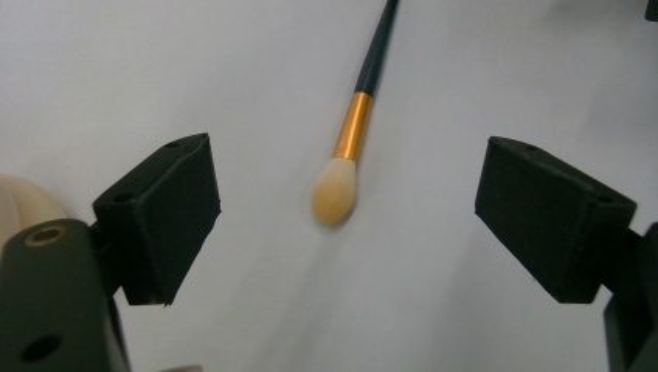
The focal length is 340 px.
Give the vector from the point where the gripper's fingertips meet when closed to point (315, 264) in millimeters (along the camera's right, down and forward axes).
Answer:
(-12, 47, 77)

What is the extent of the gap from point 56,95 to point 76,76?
18 mm

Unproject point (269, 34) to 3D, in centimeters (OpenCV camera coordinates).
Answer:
(-4.3, -10.9, 24.1)

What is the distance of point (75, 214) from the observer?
0.648 feet

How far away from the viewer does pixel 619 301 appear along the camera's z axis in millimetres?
65

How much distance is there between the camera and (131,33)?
245 millimetres

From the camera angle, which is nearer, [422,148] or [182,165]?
[182,165]

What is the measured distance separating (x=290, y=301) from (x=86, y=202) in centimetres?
13.7

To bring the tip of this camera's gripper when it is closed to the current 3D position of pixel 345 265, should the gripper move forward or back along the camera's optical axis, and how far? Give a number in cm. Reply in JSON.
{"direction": "forward", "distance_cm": 7.6}

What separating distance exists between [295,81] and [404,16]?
3.74 inches

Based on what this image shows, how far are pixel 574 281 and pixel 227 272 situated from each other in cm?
15.8

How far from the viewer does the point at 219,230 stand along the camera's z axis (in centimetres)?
19.2

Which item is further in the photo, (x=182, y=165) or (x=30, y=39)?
(x=30, y=39)

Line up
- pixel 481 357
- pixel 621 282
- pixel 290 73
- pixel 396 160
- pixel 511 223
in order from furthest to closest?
pixel 290 73
pixel 396 160
pixel 481 357
pixel 511 223
pixel 621 282

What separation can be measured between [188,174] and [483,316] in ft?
0.529

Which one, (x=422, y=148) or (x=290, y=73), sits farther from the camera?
(x=290, y=73)

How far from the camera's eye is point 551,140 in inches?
8.15

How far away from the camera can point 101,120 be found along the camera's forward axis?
220 millimetres

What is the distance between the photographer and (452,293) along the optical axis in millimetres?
177

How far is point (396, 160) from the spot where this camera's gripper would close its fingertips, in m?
0.104

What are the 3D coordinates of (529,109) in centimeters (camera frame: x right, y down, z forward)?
(12.9, -4.9, 21.5)

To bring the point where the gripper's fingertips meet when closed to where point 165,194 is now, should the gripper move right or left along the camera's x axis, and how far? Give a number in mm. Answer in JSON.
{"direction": "left", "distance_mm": 41}

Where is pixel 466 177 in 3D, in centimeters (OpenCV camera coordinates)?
(8.1, -0.5, 20.0)

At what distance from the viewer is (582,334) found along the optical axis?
0.169 metres

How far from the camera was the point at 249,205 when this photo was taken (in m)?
0.197

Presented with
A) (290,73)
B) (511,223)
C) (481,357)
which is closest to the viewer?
(511,223)

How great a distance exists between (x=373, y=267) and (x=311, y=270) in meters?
0.034
